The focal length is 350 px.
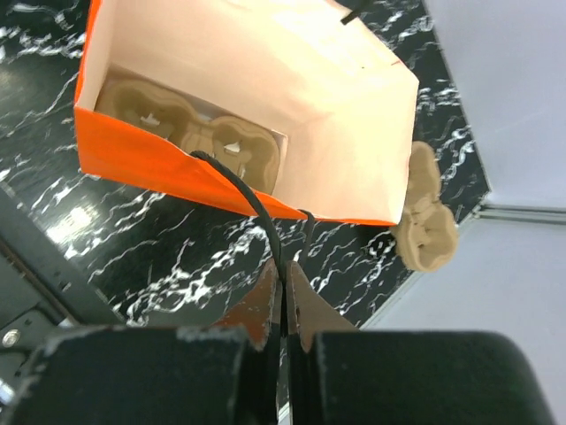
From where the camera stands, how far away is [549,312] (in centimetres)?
52.0

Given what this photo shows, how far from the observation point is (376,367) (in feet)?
0.102

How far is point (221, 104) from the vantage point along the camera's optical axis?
34.9 centimetres

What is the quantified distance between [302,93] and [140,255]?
28.0cm

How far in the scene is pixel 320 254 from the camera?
1.831 feet

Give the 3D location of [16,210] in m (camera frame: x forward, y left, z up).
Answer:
(0.371, 0.293, 0.006)

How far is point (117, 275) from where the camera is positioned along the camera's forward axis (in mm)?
422

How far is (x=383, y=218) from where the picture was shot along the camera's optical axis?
0.250 m

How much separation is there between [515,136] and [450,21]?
0.244m

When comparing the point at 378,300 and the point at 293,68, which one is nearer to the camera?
the point at 293,68

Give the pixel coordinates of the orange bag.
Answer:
[160,169]

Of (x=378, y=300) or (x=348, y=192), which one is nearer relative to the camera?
(x=348, y=192)

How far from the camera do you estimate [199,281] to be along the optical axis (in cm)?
47.0

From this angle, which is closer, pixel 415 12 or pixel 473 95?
pixel 415 12

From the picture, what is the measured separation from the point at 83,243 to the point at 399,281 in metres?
0.518

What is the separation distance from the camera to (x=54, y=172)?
0.384 meters

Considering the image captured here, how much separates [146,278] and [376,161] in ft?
1.060

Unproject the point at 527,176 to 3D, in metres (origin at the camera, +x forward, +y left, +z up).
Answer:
(0.676, -0.475, 0.078)
